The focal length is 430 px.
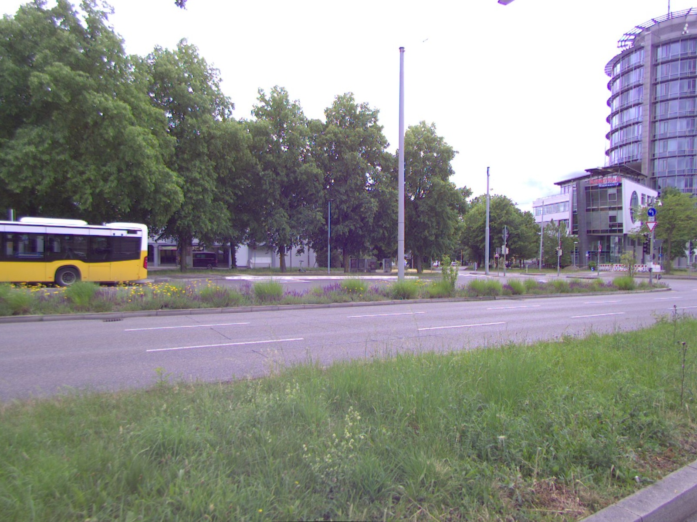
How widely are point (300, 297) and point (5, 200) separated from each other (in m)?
18.5

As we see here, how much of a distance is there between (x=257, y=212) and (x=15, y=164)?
2188 cm

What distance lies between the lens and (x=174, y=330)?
915 centimetres

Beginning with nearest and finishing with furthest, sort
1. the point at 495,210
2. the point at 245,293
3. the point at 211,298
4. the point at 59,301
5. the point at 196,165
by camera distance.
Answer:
1. the point at 59,301
2. the point at 211,298
3. the point at 245,293
4. the point at 196,165
5. the point at 495,210

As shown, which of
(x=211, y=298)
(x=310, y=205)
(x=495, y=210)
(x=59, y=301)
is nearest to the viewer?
(x=59, y=301)

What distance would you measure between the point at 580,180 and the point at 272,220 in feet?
206

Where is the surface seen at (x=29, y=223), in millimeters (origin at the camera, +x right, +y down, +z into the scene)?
(-14227, -1622, 18536)

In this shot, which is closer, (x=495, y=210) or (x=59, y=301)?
(x=59, y=301)

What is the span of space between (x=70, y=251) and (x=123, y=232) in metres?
2.42

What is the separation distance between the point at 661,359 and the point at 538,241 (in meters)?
64.4

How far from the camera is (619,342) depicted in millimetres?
6647

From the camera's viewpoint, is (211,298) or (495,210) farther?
(495,210)

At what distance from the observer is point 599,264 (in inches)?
2551

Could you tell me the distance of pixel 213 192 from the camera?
3126cm

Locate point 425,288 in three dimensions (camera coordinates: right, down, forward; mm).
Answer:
(3338, 1164, 18869)

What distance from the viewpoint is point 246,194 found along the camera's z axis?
3473 centimetres

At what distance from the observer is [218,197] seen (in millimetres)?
31835

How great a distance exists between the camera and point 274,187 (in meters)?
33.9

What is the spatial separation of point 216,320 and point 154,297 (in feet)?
12.2

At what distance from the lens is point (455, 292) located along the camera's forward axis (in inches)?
798

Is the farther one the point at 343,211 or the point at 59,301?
the point at 343,211

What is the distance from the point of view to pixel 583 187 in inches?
2970

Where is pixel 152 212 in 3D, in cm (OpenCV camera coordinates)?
(-1167, -278, 2503)
